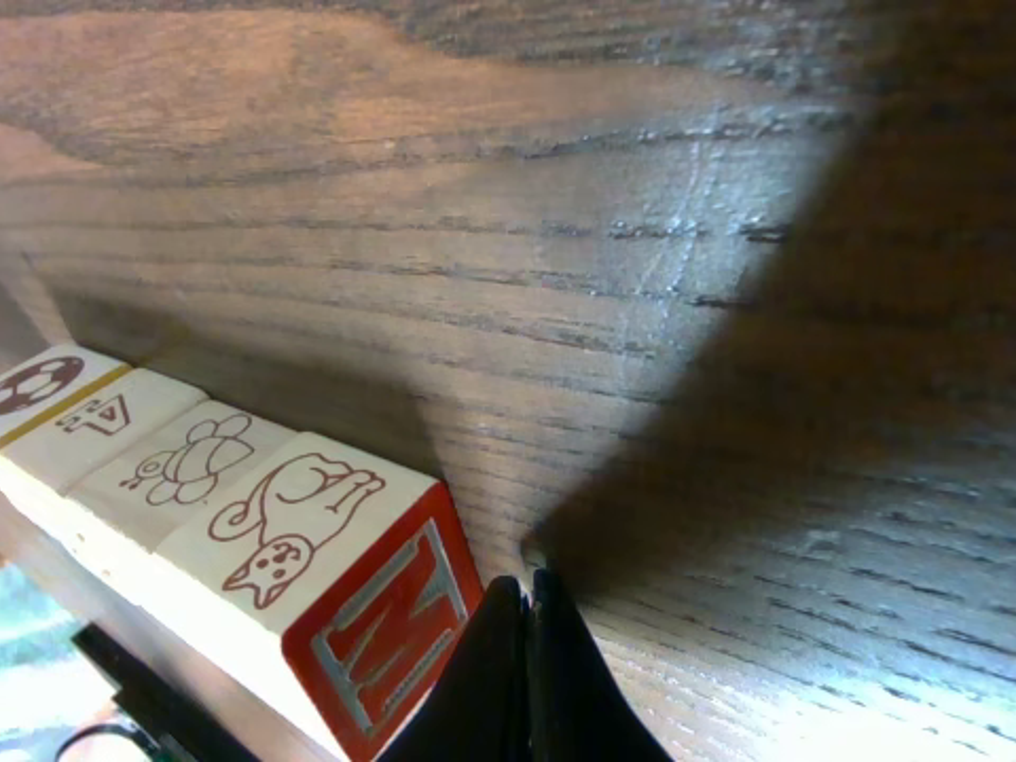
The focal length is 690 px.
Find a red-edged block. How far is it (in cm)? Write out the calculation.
Pixel: (367, 646)
Opposite edges: (317, 705), (468, 554)
Span in the image = sqrt((468 - 317)**2 + (705 - 554)**2) = 214 px
Physical span ~ 2.8 cm
Distance from the camera = focal length * physical span / span in the image = 690 * 2.8 / 214 = 9.0 cm
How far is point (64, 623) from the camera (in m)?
0.896
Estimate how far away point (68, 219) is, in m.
0.122
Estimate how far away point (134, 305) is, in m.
0.126
